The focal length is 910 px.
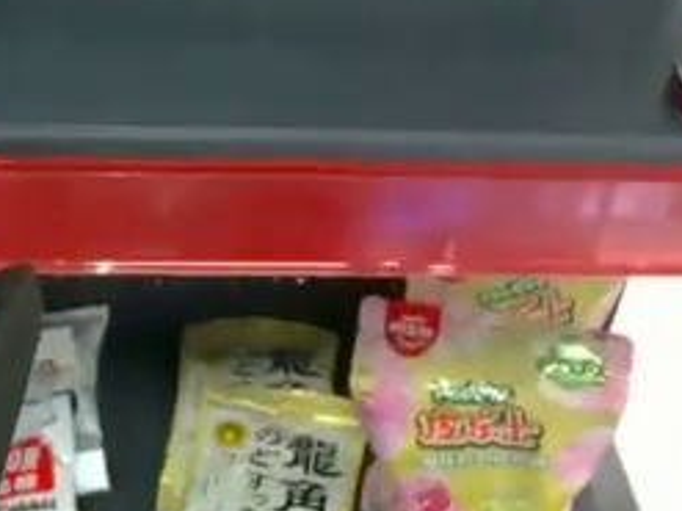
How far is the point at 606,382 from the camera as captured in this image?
1.814 feet

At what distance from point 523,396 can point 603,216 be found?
27.0 cm

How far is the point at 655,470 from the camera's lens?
1327 mm

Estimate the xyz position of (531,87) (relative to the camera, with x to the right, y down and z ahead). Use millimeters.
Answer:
(70, -60, 339)

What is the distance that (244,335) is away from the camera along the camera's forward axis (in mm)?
777

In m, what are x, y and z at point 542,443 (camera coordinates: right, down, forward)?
(0.130, 0.120, 0.579)

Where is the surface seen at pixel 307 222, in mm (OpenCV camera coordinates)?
(-10, -10, 307)

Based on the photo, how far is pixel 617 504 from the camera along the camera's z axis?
50.03 inches

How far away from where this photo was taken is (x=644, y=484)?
4.296ft

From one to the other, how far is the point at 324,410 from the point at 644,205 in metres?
0.442

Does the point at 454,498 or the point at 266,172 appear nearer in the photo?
the point at 266,172

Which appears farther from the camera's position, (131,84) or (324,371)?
(324,371)

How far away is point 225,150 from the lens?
0.302m

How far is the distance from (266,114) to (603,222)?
4.78 inches

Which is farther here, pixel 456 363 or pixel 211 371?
pixel 211 371

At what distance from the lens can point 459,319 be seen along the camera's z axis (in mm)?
571

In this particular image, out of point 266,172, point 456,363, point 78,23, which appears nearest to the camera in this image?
point 266,172

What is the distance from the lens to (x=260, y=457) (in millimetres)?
682

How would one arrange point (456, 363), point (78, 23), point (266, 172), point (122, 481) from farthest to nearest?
point (122, 481)
point (456, 363)
point (78, 23)
point (266, 172)

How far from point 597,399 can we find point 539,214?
0.906ft

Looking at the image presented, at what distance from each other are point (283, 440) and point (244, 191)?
1.400ft

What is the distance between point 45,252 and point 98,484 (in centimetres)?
40.8

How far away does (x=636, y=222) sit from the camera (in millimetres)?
320
